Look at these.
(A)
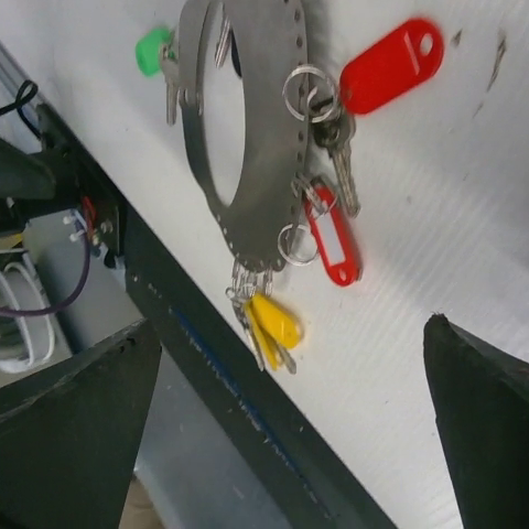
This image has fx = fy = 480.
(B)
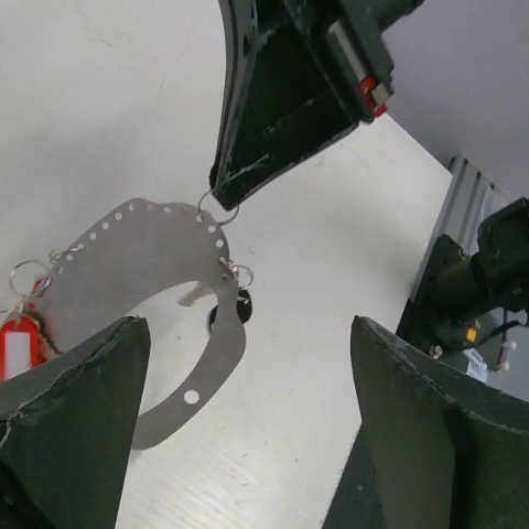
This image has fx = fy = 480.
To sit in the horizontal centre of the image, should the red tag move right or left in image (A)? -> left
